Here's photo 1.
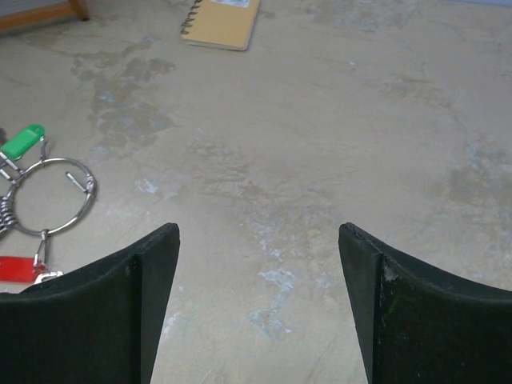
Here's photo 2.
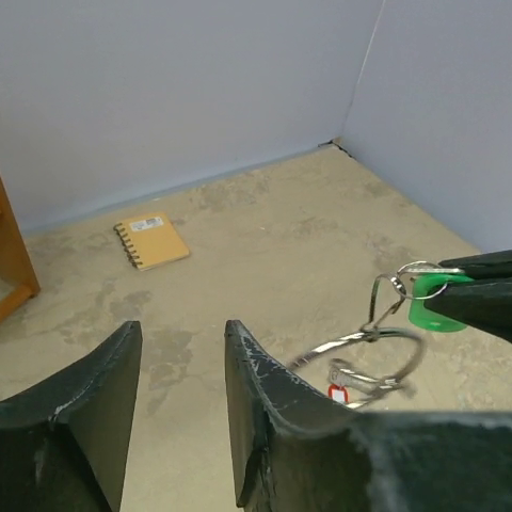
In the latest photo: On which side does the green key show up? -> Right.
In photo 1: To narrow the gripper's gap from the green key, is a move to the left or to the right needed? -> Left.
